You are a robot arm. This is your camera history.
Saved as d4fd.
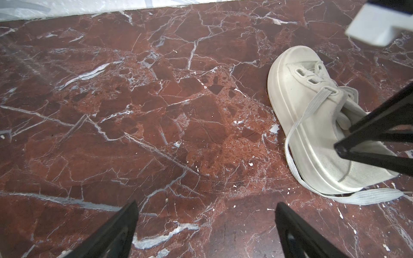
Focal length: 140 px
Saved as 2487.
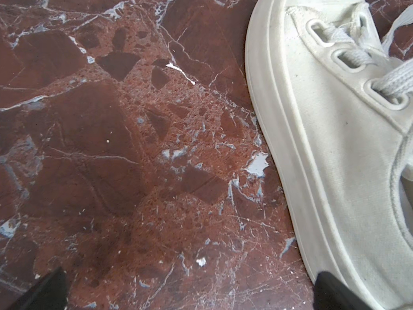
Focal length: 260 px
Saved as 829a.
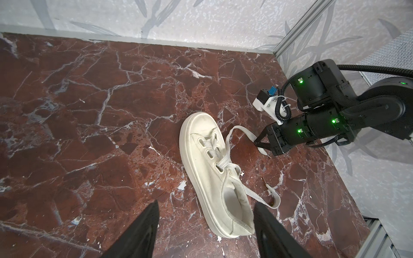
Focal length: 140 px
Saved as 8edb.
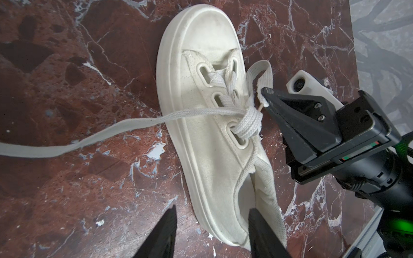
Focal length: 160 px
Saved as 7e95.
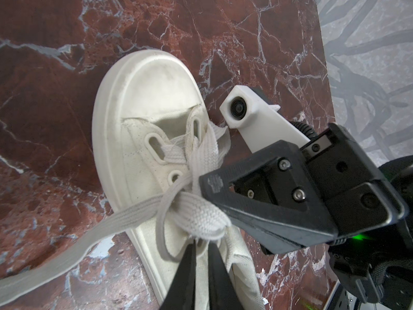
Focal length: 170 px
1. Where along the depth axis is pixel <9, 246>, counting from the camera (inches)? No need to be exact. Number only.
4
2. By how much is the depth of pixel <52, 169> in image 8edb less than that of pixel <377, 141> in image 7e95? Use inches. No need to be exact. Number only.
13
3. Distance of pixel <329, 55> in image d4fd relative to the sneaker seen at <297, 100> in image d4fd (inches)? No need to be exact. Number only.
8
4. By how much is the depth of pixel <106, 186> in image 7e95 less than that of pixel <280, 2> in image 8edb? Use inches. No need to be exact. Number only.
6
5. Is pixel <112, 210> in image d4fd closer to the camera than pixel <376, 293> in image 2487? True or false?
False
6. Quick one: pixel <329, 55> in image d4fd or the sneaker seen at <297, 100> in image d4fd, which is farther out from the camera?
pixel <329, 55> in image d4fd
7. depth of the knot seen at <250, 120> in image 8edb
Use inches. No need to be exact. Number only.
5
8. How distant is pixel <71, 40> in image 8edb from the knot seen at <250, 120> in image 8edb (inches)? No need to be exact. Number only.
7
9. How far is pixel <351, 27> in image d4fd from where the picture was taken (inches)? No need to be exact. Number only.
5
